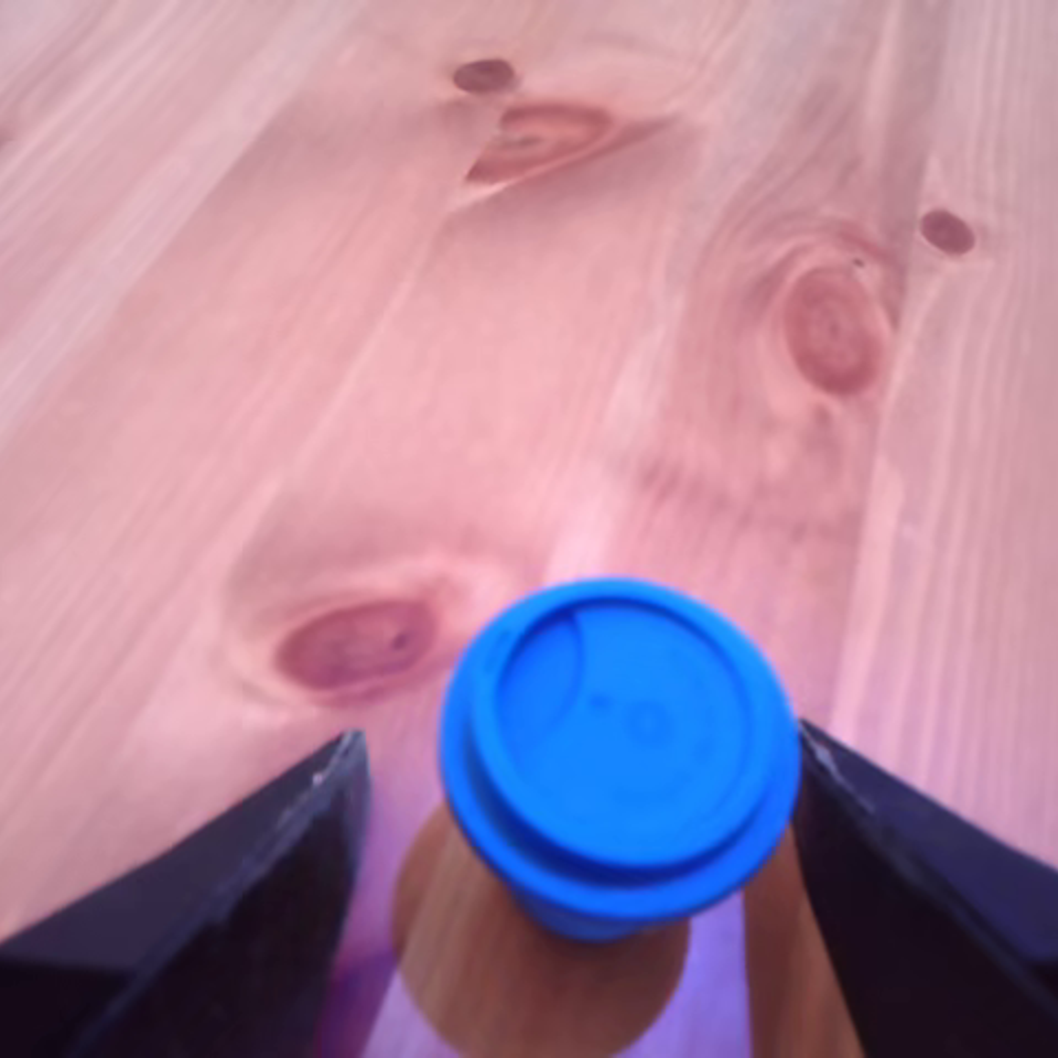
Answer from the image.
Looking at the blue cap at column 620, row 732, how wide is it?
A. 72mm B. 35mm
B.
